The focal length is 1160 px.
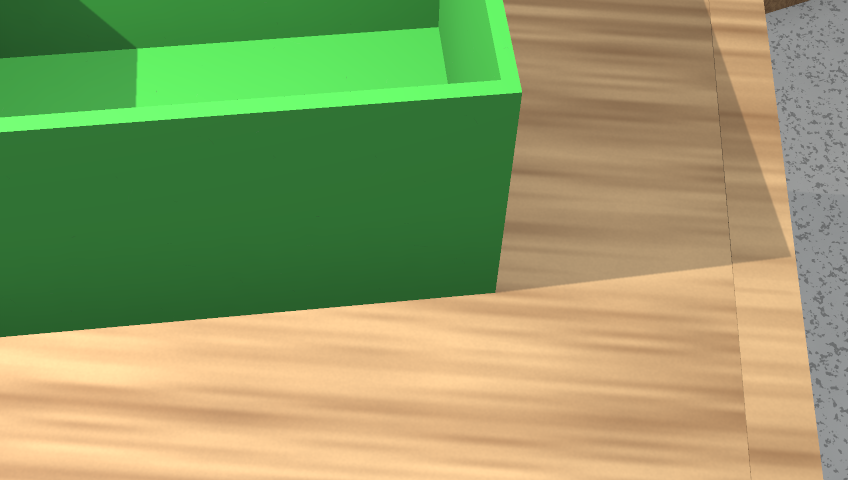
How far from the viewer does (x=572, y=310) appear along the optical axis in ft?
0.900

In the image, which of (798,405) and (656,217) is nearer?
(798,405)

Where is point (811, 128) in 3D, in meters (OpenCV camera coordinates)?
(0.528, -0.152, 1.573)

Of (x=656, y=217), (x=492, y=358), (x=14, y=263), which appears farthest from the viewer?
(x=656, y=217)

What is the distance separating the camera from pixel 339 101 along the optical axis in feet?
0.702

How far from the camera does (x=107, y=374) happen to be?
0.263 meters

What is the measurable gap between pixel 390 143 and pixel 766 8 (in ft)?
5.146

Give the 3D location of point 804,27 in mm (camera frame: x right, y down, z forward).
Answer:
(553, -309, 1678)

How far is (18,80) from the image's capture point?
12.08 inches

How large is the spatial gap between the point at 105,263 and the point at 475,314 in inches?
3.36

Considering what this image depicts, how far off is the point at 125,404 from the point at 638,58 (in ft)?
0.540

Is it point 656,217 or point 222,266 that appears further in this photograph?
point 656,217

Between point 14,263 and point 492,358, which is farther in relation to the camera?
point 492,358

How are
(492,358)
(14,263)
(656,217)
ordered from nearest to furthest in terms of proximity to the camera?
1. (14,263)
2. (492,358)
3. (656,217)

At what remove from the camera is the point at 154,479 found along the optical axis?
0.249 metres

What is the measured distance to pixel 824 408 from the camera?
134.1 cm

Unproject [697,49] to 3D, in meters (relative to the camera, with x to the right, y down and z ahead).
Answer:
(0.076, -0.053, 0.321)

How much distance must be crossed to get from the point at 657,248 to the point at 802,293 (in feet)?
3.987

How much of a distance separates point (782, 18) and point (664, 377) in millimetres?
1539

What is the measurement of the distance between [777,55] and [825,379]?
0.514m

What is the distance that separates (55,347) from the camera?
0.266 meters

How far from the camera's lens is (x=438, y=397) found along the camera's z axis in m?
0.261

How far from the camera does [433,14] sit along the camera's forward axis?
316 millimetres
